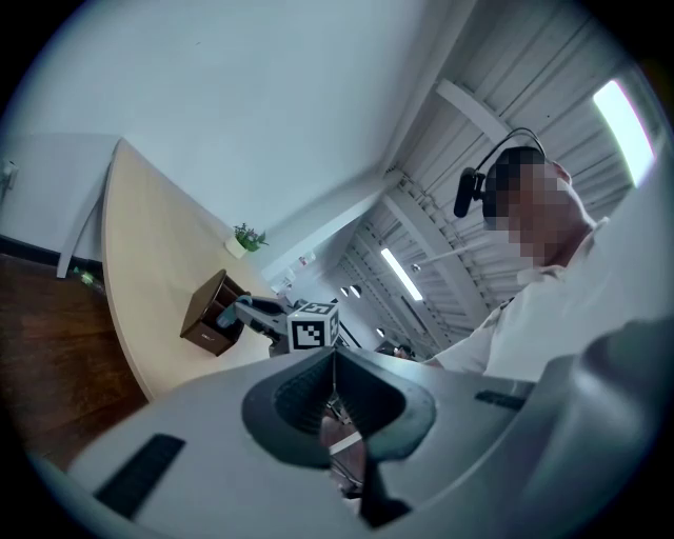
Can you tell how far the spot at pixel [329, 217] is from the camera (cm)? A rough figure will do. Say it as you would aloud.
One hundred sixty-eight centimetres

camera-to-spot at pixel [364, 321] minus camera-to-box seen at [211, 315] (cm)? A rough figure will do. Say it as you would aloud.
Four hundred eleven centimetres

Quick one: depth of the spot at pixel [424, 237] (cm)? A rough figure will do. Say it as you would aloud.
One hundred ninety-five centimetres

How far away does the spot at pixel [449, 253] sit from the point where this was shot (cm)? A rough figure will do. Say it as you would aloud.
One hundred sixty-seven centimetres

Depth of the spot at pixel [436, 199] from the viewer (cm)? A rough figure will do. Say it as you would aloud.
One hundred seventy-five centimetres

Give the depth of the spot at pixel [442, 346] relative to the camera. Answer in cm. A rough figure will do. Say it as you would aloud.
Three hundred fifty-one centimetres

